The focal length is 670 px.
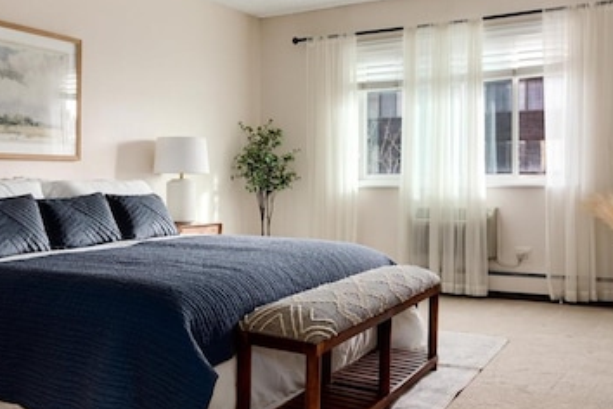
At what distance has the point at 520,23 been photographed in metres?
5.59

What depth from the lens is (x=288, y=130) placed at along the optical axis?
6.55 metres

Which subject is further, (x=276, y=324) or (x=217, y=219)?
(x=217, y=219)

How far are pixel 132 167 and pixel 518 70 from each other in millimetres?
3218

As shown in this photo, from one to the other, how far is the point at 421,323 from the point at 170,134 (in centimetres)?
267

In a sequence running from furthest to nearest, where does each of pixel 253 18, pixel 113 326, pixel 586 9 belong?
pixel 253 18 → pixel 586 9 → pixel 113 326

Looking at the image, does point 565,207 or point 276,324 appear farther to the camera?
point 565,207

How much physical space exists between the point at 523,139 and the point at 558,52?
0.72m

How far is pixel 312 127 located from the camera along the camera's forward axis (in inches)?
252

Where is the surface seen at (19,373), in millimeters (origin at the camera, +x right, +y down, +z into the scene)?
(-1079, 636, 2452)

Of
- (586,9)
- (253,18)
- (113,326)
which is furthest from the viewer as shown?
(253,18)

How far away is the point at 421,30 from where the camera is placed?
588 centimetres

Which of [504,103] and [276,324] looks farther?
[504,103]

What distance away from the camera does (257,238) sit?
4040 mm

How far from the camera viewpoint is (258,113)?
6683 millimetres

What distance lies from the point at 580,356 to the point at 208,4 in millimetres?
4055

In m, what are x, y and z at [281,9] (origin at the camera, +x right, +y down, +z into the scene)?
(-0.24, -1.85, 6.34)

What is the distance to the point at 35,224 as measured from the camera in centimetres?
340

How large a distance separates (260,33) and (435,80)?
74.7 inches

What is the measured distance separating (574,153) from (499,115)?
679 mm

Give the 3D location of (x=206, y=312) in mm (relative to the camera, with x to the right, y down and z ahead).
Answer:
(-347, 373, 2311)

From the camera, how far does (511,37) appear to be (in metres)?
5.65

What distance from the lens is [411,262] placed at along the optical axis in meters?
5.92
